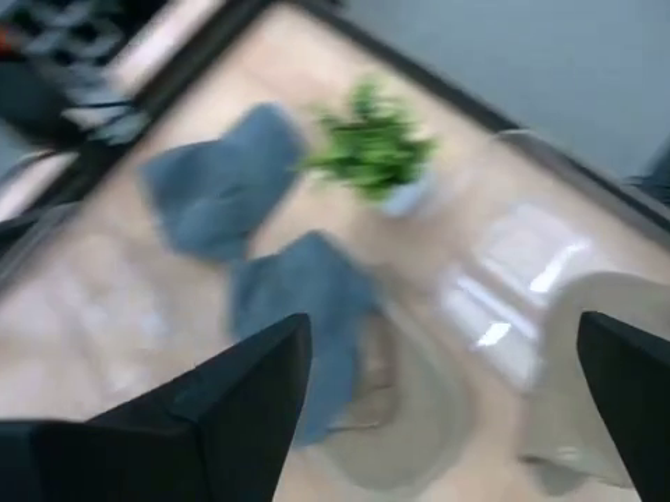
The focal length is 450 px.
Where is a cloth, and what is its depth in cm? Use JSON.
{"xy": [218, 181], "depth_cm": 55.8}
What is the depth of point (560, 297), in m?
0.440
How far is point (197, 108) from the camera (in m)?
0.693
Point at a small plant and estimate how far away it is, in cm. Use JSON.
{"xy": [373, 158], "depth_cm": 39.1}
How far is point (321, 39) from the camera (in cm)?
65.7
